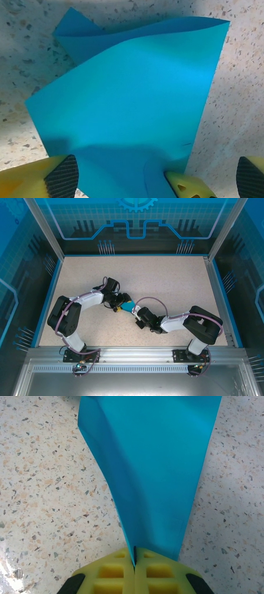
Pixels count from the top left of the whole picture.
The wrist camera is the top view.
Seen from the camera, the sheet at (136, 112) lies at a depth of 12 centimetres.
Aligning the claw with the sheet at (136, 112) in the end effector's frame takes 1 centimetre left and 0 centimetres up.
